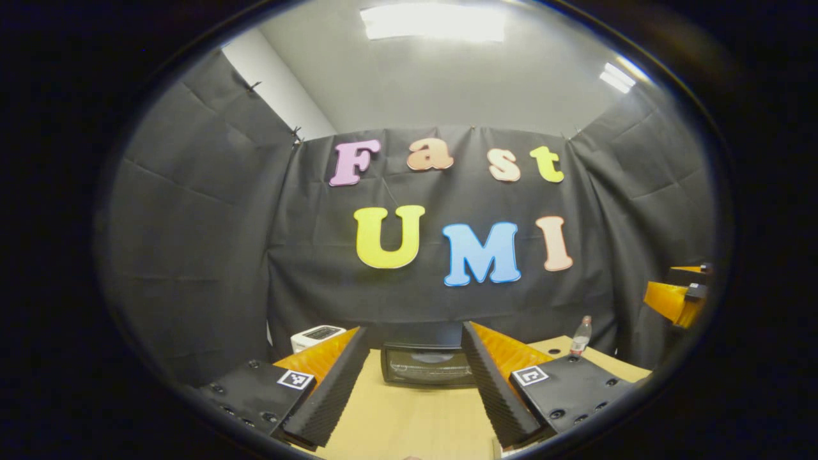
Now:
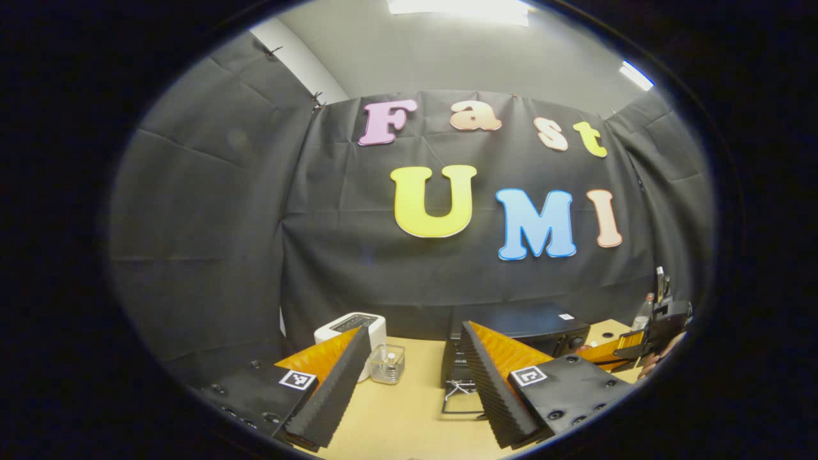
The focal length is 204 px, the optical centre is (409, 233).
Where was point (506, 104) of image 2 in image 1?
[463, 138]
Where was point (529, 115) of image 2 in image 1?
[484, 147]
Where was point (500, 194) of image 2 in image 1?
[446, 230]
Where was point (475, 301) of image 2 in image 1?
[424, 320]
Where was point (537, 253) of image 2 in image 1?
[480, 279]
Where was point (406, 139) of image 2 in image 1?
[369, 180]
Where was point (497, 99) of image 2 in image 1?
[455, 133]
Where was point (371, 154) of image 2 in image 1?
[339, 194]
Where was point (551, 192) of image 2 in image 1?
[495, 224]
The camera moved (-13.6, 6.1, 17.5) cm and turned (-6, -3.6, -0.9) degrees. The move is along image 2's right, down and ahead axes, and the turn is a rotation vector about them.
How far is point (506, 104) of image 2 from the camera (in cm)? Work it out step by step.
In image 1: (463, 138)
Lens distortion: too large to triangulate
Depth by eye ~ 86.6 cm
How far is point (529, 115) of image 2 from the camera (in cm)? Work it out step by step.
In image 1: (484, 147)
Lens distortion: too large to triangulate
Depth by eye ~ 82.5 cm
